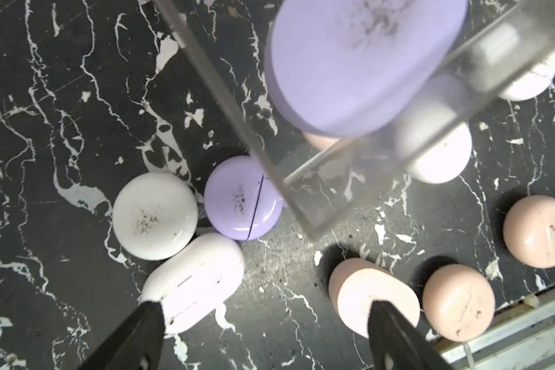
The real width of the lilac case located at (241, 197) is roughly 4.3 centimeters.
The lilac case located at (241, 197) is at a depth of 17.5 centimeters.
